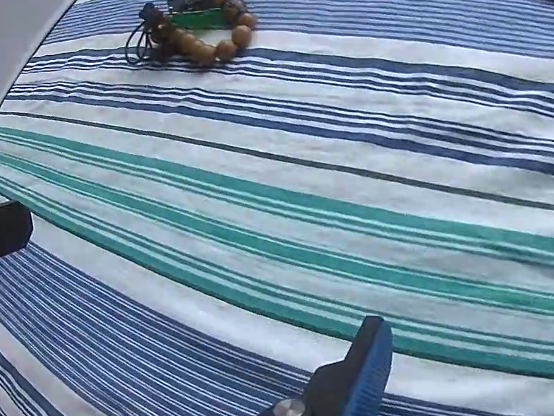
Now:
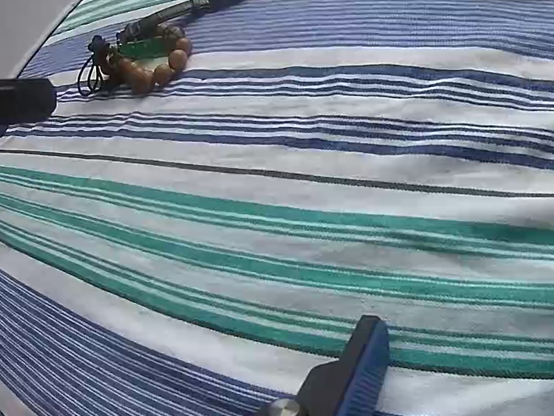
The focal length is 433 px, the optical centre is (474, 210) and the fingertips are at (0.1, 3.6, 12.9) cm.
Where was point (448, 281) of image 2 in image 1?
[542, 294]
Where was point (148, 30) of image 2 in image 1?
out of view
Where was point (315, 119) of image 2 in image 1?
[405, 118]
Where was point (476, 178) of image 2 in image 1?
out of view
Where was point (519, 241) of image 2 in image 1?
out of view
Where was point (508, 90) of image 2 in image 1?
out of view
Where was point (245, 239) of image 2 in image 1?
[336, 238]
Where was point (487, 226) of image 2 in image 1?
out of view
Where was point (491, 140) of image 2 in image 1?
out of view
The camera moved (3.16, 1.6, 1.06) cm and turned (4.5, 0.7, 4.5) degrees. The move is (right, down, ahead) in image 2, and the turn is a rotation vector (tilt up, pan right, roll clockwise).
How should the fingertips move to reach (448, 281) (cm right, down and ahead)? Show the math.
Match in image 1: (542, 294)
Lens distortion: small
Corrected for the turn = (542, 294) rotated by (-4.5, -0.7, -4.5) degrees = (546, 324)
Parallax in x = 546 − 448 = 98 px
Pixels from centre = 546 − 474 = 72 px
Depth = (focal length × move right − pixels from centre × move ahead) ÷ parallax = (433 × 3.16 − 72 × 1.06) ÷ 98 = (1368.28 − 76.32) ÷ 98 = 1291.96 ÷ 98 = 13.2 cm
Right of the camera = (x − centre x) × depth ÷ focal length = (448 − 474) × 13.2 ÷ 433 = -0.8 cm
Down from the camera = (y − centre y) × depth ÷ focal length = (281 − 210) × 13.2 ÷ 433 = 2.2 cm
From the fingertips = (right, down, depth) − fingertips = (-0.8, 2.2, 13.2) − (0.1, 3.6, 12.9) = (-0.9, -1.4, 0.3) cm
Between the fingers? maybe
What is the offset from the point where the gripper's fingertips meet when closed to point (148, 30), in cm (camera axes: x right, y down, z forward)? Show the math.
Match in image 1: out of view, so can't triangulate
Estimated depth ≈ 19.7 cm
Right of the camera ≈ -20.5 cm
Down from the camera ≈ -11.3 cm
From the fingertips = (right, down, depth) − fingertips = (-20.5, -11.3, 19.7) − (0.1, 3.6, 12.9) = (-20.6, -14.9, 6.8) cm
Between the fingers? no
